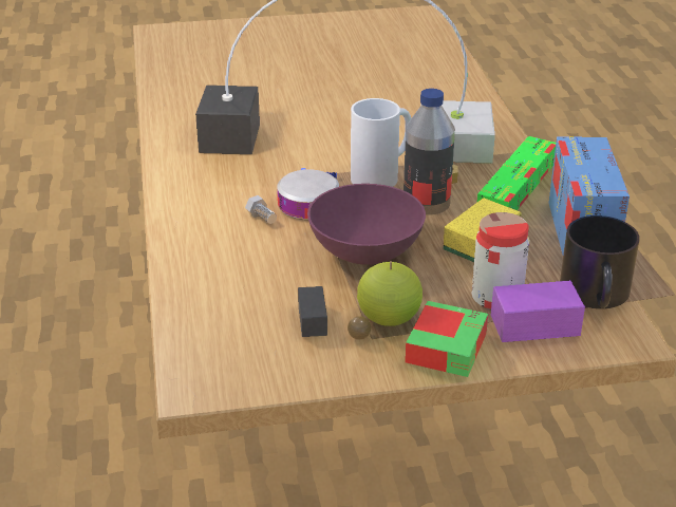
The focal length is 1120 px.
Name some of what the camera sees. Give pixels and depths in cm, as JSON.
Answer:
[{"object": "bottle", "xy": [430, 153], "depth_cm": 147.0}, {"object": "box", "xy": [312, 312], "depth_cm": 129.4}, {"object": "can", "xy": [302, 191], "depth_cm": 150.6}]

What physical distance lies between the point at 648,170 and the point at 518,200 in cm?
144.9

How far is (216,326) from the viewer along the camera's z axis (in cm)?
131.7

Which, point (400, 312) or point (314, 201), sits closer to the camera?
point (400, 312)

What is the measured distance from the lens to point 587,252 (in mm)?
1308

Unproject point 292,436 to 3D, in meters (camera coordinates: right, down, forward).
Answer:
(-0.084, 0.335, 2.041)

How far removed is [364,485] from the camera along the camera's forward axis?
193.9cm

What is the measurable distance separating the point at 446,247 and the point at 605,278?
0.235m

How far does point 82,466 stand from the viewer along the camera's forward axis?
1.978 metres

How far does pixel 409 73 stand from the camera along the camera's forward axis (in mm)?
1903

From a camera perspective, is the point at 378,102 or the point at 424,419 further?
the point at 424,419

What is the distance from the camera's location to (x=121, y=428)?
2.060 metres

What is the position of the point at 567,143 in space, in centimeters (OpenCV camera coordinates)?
(30.3, -14.6, 147.4)

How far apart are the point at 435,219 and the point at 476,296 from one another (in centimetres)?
20.1

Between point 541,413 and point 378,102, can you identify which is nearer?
point 378,102

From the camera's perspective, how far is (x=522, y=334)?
1286mm

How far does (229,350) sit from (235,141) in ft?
1.520

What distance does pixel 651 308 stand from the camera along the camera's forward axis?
2364mm
